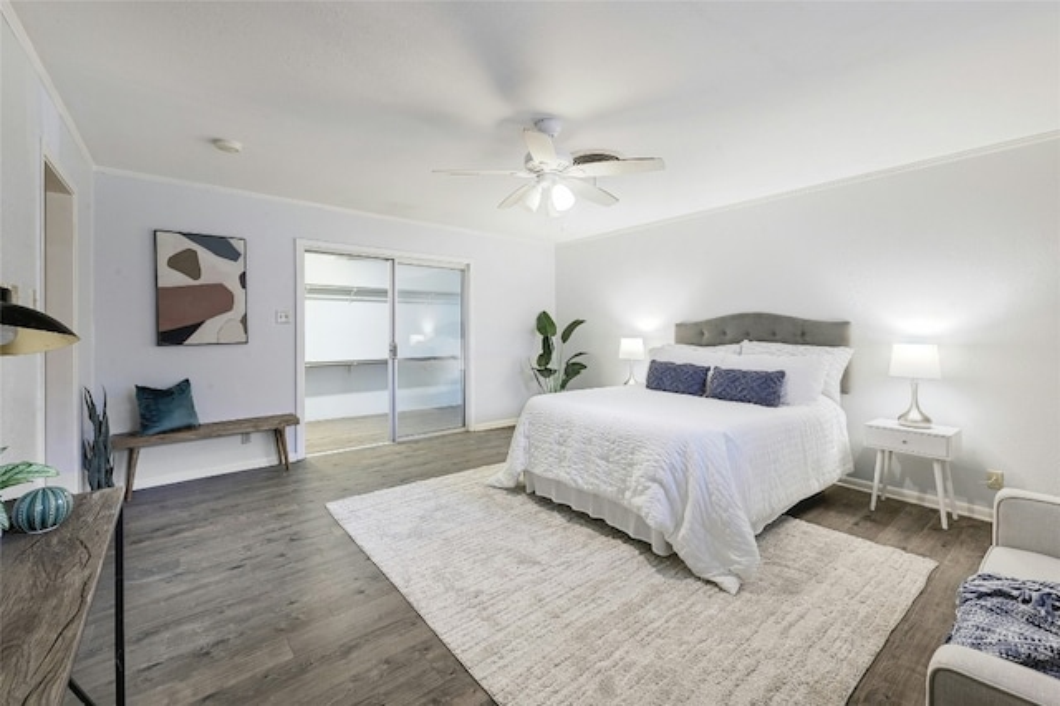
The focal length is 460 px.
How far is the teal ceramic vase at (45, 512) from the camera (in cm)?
126.1
